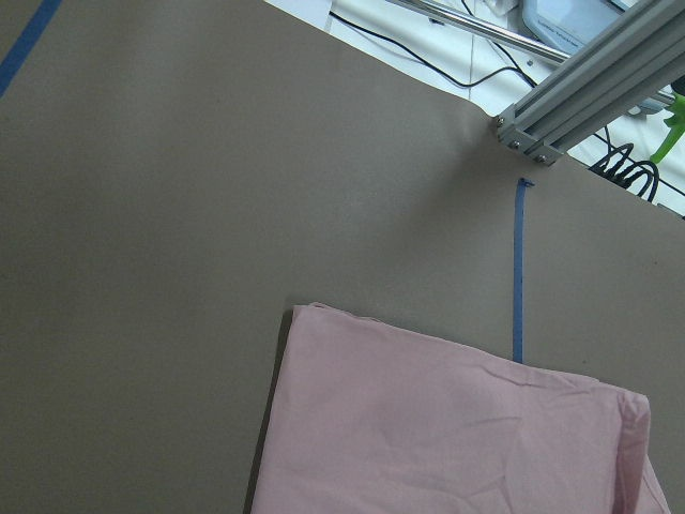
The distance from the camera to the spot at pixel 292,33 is 412 millimetres.
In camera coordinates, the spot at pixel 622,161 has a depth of 645 millimetres.
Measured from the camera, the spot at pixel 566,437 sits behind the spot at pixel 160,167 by 64 millimetres.
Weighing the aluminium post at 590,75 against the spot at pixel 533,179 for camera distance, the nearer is the aluminium post at 590,75.
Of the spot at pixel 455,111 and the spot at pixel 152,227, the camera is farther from the spot at pixel 455,111.
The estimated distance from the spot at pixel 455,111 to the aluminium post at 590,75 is 117 millimetres.
